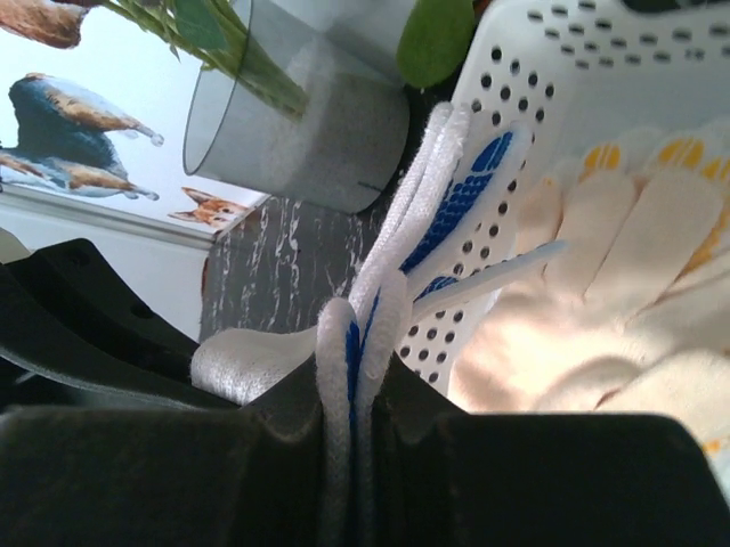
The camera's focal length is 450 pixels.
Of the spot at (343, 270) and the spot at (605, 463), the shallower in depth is the spot at (605, 463).
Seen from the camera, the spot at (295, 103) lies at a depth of 354 mm.
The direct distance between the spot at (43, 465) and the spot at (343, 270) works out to 434 mm.
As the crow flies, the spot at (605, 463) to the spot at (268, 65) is 358 mm.
